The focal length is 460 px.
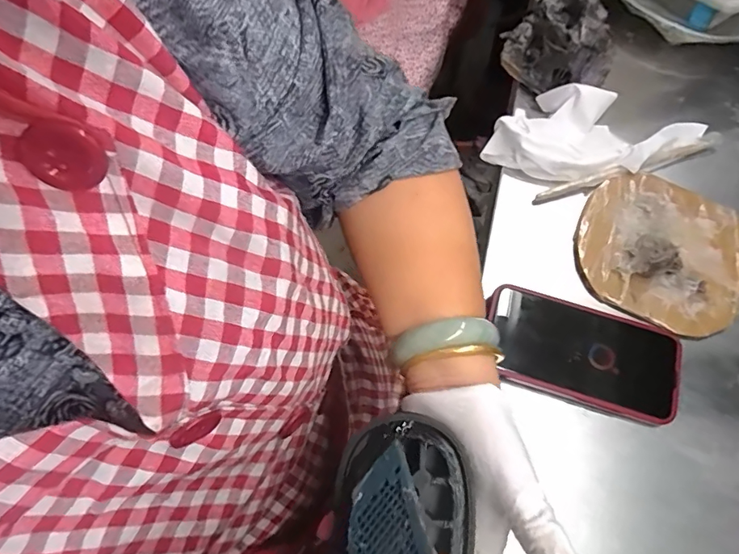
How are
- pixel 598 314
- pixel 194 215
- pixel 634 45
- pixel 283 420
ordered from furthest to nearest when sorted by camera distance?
pixel 634 45, pixel 598 314, pixel 283 420, pixel 194 215

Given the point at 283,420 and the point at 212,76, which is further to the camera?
the point at 283,420

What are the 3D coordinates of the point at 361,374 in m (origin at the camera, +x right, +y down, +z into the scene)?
(-0.008, 0.096, 0.446)

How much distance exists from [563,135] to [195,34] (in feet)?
1.198

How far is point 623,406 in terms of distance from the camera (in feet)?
1.166

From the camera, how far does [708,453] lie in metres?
0.353

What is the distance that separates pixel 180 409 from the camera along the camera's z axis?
17.9cm

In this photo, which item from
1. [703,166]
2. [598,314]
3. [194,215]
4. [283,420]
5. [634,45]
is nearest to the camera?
[194,215]

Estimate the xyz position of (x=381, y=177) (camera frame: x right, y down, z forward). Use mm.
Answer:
(8, -63, 292)

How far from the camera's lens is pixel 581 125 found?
0.445 meters

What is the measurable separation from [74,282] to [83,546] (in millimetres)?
122

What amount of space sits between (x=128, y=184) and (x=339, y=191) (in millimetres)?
160

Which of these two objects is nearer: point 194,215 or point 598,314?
point 194,215

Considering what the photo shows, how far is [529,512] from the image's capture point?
8.17 inches

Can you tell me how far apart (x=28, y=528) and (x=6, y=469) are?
0.112ft

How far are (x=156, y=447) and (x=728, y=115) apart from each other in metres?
0.588

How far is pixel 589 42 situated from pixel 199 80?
39.6 centimetres

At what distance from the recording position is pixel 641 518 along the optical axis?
0.340 metres

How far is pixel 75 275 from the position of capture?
16.4cm

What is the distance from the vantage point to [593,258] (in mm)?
406

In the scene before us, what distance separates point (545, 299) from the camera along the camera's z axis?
382mm

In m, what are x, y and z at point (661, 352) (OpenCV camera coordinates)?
(0.240, 0.062, 0.366)
